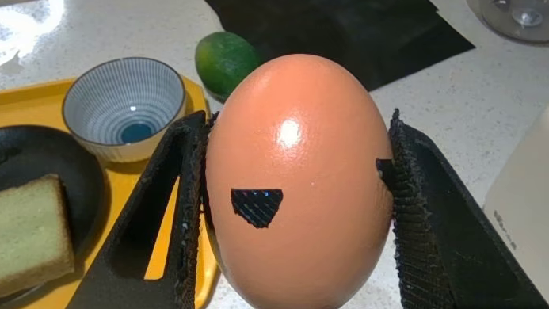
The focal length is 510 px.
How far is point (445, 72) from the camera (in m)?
0.570
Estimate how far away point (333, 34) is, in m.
0.618
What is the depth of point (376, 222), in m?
0.103
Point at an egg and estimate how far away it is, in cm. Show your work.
Location: (297, 143)
Opposite edges: (206, 188), (387, 188)
Size in the image = 387 − 206 = 181 px
Actual size ≈ 3.7 cm
Distance = focal length × actual size ÷ size in the image = 510 × 3.7 ÷ 181 = 10.4 cm
